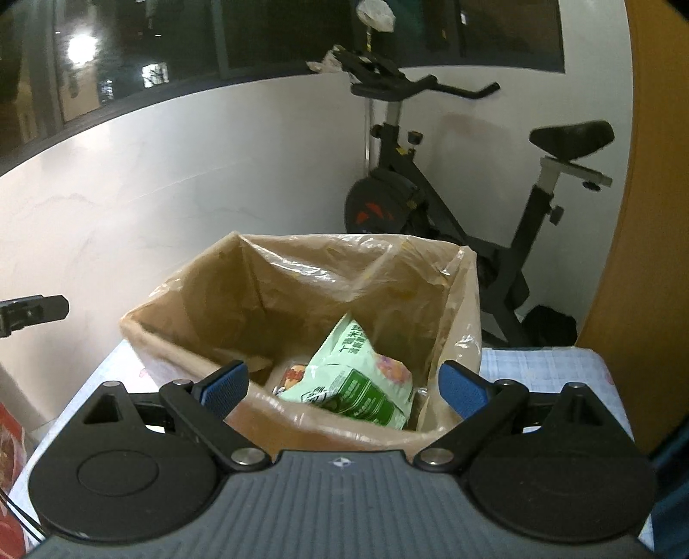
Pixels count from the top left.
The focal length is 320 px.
Along the camera's viewing axis, the lined box at pixel <302, 275> is 14.6 in out.
The distance of the lined box at pixel <302, 275> from the spot at <328, 428> is about 9.2 in.
In camera coordinates, the spot at <124, 72> has a depth of 32.2 in.
The distance between the camera and the spot at <519, 312> comes out to 45.0 in.
By my estimate, the spot at <326, 162> is 53.8 in from the camera.
distance from the spot at <124, 72> to the spot at <200, 406> is roughly 55.3 in
The depth of the spot at <200, 406> is 2.9 in.
The distance separating the spot at <526, 295> and the spot at <519, 312> is roughly 8.2 in.
